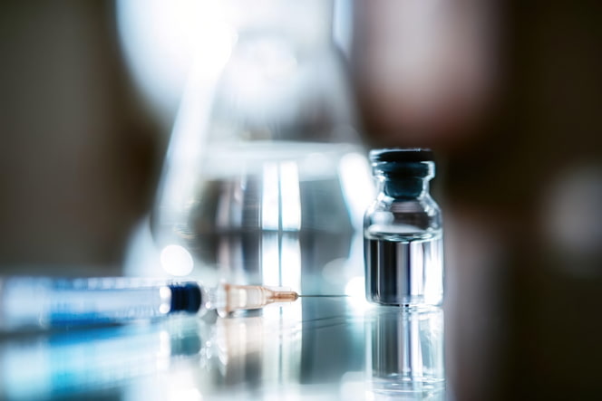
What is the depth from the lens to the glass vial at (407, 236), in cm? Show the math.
Edge pixels: (403, 149), (402, 306)
True size across the line of sight: about 3.3 cm
Size in the image = sqrt((403 - 402)^2 + (306 - 149)^2) = 157 px
Focal length: about 1010 px
Distance from the camera = focal length * true size / size in the image = 1010 * 3.3 / 157 = 21.2 cm
